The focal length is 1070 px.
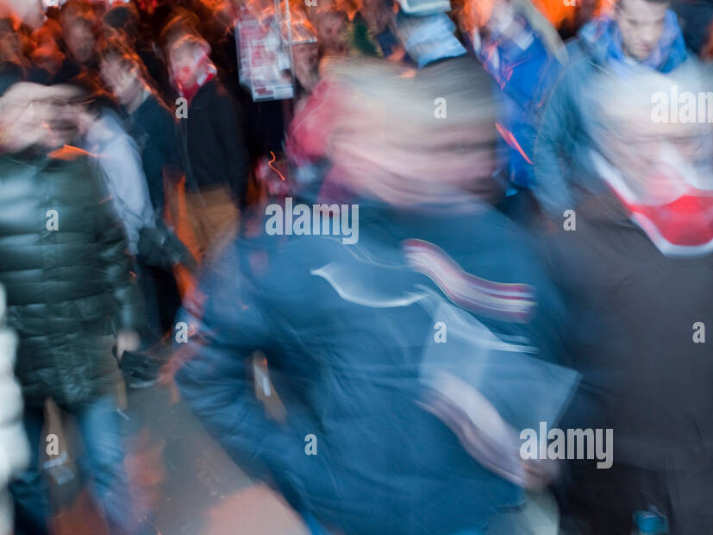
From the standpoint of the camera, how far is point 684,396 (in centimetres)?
317

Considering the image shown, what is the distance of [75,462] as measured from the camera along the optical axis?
4.85 metres

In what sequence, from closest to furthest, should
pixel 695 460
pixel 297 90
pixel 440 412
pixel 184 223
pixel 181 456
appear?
1. pixel 440 412
2. pixel 695 460
3. pixel 181 456
4. pixel 297 90
5. pixel 184 223

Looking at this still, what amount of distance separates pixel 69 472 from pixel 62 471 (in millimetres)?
60

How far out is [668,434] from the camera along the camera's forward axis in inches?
124

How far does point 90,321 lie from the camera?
372 cm

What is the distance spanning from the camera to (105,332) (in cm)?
378

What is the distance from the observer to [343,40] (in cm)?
714

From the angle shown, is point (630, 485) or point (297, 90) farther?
point (297, 90)

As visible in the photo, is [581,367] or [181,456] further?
[181,456]

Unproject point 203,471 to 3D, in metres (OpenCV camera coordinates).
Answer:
(-0.72, 0.96, 5.03)

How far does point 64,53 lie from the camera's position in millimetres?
8202

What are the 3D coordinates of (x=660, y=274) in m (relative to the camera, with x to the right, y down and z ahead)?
(0.89, 0.02, 3.18)

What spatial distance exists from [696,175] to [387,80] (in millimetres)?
1106

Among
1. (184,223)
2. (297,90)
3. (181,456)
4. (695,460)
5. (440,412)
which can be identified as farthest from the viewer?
(184,223)

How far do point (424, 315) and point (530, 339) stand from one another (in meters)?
0.31

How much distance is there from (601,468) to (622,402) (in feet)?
0.78

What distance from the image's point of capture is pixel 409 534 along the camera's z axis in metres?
2.68

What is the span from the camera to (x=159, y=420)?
5.56 m

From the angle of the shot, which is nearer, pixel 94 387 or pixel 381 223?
pixel 381 223

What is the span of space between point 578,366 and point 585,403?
0.16 meters

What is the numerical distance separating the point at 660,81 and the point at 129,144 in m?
2.82

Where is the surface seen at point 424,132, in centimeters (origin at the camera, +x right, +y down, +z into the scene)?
(17, -33, 265)
